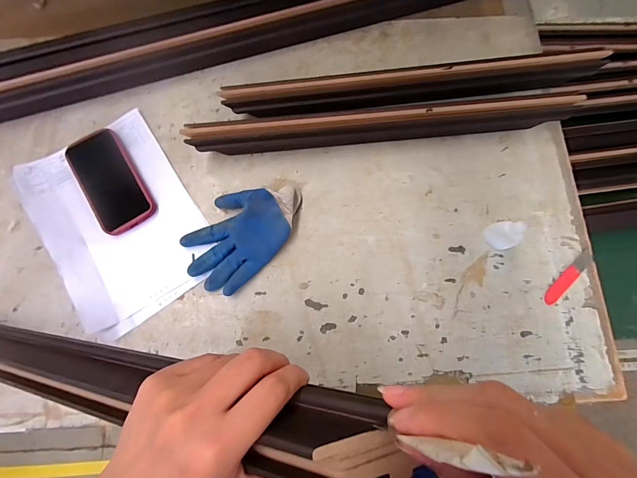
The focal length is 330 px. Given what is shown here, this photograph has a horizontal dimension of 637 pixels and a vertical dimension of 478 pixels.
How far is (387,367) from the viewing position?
1.453ft

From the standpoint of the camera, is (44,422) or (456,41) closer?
(44,422)

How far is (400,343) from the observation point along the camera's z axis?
453 mm

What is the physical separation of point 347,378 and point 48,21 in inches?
31.57

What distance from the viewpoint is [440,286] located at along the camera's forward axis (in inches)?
18.66

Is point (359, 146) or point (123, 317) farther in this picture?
point (359, 146)

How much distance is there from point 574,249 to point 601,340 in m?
0.13

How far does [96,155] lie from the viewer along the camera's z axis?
1.730 ft

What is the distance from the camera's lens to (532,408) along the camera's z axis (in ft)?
0.41

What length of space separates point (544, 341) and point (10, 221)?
0.81 metres

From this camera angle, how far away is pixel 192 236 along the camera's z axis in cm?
48.1

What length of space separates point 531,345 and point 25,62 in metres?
0.90

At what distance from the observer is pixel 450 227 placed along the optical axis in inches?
19.42

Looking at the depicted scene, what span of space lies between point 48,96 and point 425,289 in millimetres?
687

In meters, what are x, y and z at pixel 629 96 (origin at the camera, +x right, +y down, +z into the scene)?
(0.738, -0.339, 0.771)

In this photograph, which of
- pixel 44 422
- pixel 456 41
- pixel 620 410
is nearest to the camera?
pixel 44 422

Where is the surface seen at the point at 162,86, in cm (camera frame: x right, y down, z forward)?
(-27.3, -26.6, 56.9)

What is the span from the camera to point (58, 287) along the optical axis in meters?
0.46

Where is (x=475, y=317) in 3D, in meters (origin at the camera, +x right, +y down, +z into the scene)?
(0.225, 0.112, 0.466)

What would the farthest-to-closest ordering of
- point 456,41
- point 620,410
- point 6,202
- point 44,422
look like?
point 620,410, point 456,41, point 6,202, point 44,422

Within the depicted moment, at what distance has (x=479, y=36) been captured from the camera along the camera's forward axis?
1.870 feet

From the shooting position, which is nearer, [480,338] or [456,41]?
[480,338]

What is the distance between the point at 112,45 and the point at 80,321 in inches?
17.45
